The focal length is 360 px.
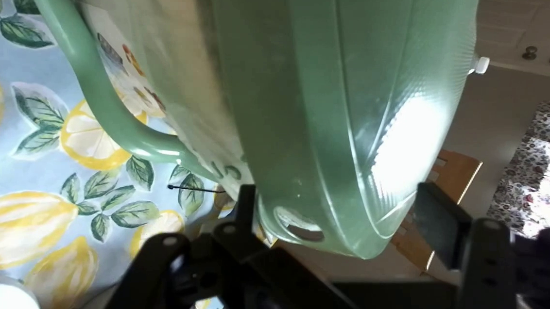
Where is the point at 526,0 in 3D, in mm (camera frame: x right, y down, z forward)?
(1789, -1095, 2545)

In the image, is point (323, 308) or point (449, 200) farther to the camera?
point (449, 200)

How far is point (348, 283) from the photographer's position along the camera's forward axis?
3.75 inches

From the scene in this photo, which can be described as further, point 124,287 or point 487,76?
point 487,76

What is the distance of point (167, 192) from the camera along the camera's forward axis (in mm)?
402

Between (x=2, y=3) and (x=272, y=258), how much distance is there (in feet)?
0.84

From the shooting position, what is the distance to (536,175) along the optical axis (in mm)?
1576

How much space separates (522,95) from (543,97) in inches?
3.89

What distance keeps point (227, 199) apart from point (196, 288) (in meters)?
0.38

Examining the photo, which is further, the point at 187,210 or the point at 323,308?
the point at 187,210

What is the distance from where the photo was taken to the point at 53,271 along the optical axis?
1.073 feet

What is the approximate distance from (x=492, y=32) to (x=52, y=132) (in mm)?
2770

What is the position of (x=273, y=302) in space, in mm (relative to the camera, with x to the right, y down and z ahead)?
(0, 36, 86)

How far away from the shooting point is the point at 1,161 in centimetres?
26.3

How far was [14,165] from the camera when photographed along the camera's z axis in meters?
0.27

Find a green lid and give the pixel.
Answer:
(309,124)

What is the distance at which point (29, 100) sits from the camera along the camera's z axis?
0.865ft

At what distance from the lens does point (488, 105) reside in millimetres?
1942
